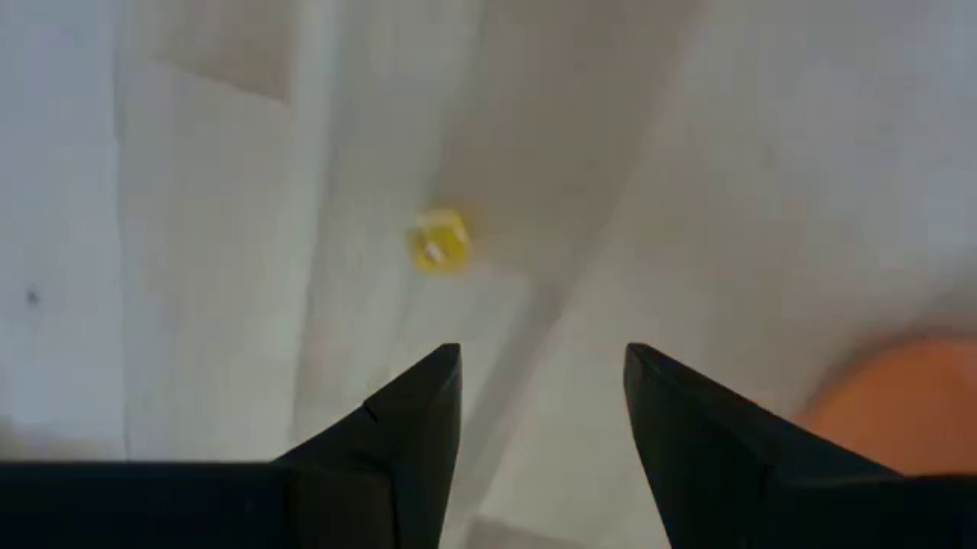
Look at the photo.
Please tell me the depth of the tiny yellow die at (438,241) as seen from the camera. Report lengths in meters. The depth is 0.151 m.
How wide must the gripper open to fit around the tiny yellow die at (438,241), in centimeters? It measures about 1.9 cm.
